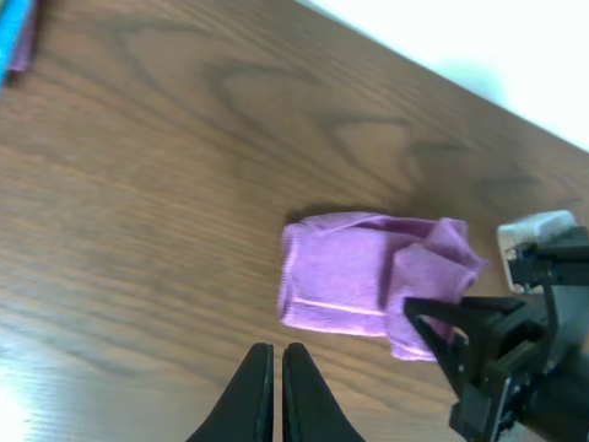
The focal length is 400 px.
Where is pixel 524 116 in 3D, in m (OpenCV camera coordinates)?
(0.281, -0.129, 0.498)

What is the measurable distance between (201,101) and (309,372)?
11.74 inches

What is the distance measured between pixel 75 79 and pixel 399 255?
0.931ft

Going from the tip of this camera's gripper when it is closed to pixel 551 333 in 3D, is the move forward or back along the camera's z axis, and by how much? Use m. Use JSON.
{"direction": "forward", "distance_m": 0.120}

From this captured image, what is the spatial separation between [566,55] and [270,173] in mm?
318

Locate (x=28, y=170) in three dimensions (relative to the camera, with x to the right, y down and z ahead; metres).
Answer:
(-0.192, -0.037, 0.277)

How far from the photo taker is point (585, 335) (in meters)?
0.227

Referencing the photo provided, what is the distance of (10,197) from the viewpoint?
0.271 meters

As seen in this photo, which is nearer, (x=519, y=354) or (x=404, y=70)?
(x=519, y=354)

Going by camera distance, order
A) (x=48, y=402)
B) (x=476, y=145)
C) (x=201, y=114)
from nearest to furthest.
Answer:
(x=48, y=402) → (x=201, y=114) → (x=476, y=145)

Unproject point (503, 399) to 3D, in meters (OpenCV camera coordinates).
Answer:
(0.111, 0.095, 0.216)

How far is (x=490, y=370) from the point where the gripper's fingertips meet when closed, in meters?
0.174

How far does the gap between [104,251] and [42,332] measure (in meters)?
0.071

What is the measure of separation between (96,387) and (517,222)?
0.995 ft

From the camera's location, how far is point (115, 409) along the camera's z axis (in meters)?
0.293

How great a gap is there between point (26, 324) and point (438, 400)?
1.271 ft

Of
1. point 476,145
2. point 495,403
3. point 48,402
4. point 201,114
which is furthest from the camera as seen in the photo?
point 476,145

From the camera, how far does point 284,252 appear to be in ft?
1.159

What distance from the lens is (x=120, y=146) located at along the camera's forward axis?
11.93 inches

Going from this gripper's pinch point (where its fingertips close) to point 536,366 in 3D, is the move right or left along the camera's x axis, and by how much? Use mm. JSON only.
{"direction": "right", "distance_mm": 135}

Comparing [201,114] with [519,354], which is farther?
[201,114]

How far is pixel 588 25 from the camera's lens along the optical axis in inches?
14.38

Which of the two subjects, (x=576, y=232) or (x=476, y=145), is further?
(x=476, y=145)

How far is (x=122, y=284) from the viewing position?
0.980 ft

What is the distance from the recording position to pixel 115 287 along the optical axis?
29.7cm

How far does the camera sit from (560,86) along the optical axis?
448 mm

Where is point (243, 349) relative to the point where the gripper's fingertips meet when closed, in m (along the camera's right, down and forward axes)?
(-0.038, 0.075, 0.241)
